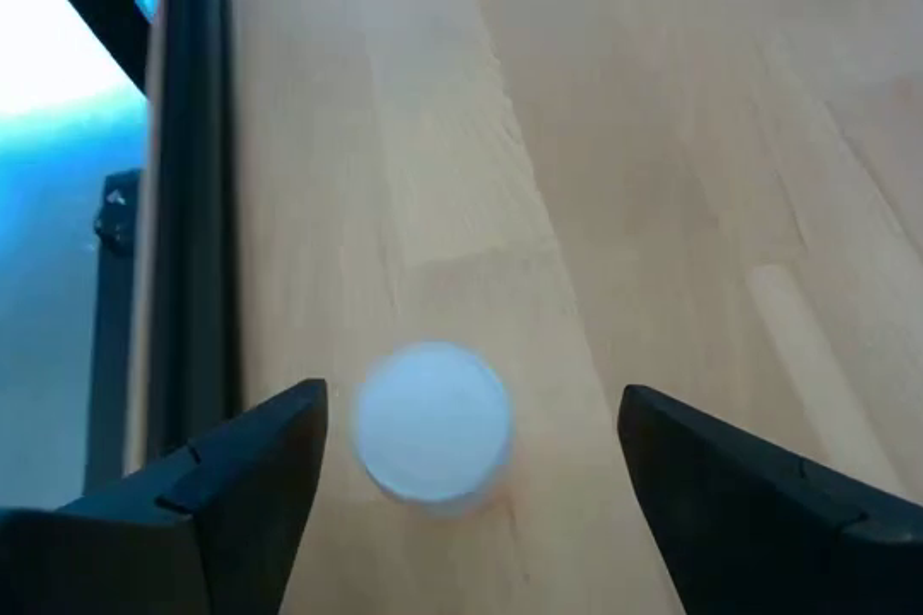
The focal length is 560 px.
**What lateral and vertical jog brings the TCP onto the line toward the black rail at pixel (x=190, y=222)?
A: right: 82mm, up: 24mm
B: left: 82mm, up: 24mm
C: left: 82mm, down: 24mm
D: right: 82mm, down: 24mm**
B

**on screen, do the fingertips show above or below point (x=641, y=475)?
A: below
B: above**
B

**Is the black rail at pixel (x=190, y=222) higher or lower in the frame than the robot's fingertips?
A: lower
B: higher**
B

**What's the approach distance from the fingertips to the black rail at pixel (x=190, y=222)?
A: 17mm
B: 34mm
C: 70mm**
C

